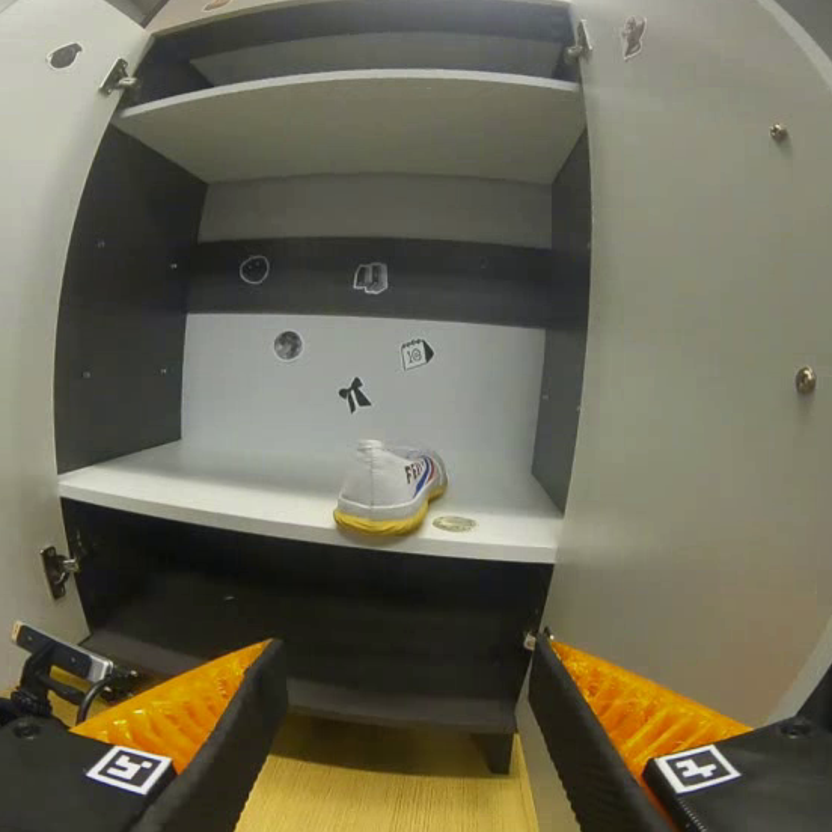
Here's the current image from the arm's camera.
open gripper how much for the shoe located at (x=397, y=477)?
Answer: about 2.7 in
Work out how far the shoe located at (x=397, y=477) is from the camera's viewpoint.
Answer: about 13.9 in
